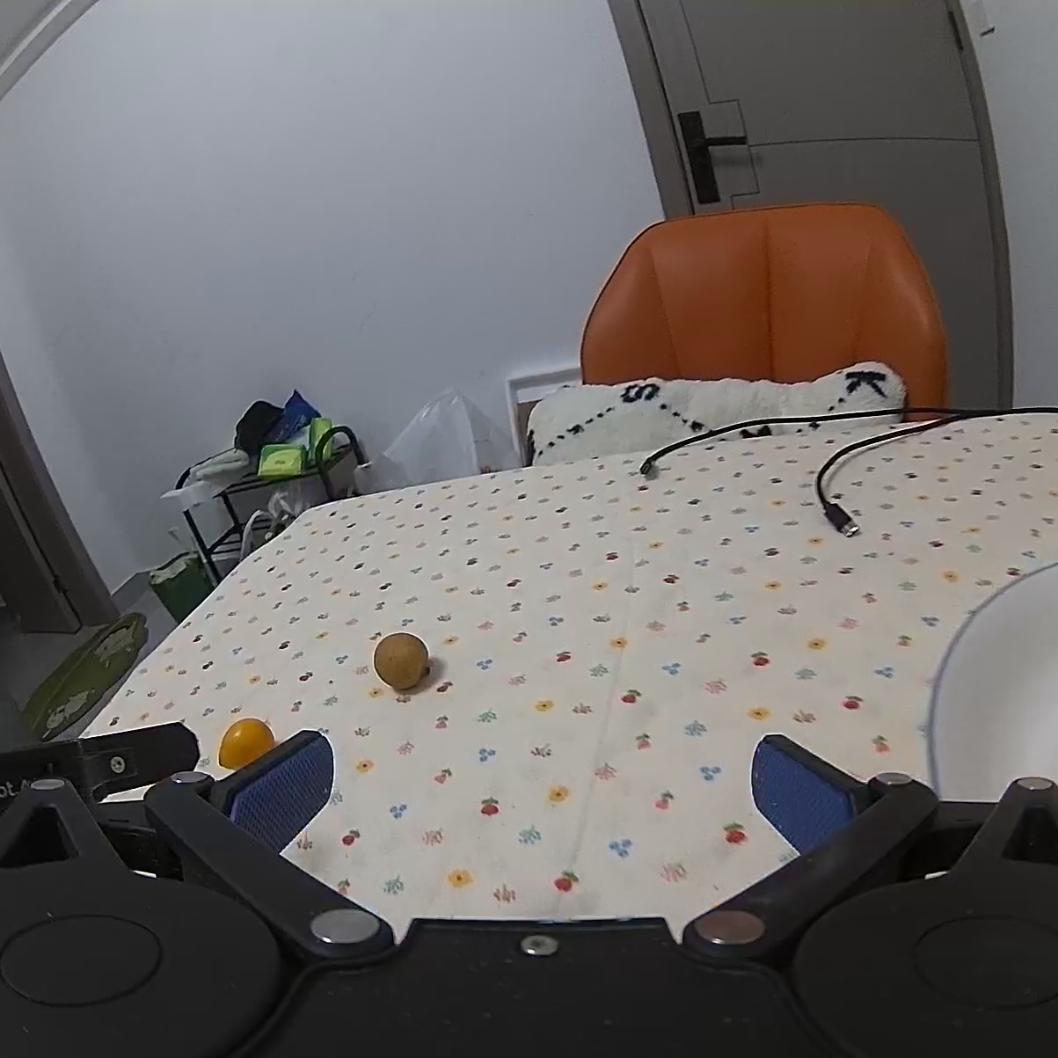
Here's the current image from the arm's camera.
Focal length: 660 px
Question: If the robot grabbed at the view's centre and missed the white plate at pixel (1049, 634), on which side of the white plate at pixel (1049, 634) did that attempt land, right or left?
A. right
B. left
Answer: B

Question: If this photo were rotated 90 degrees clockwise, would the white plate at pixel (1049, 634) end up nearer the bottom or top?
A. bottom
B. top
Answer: A

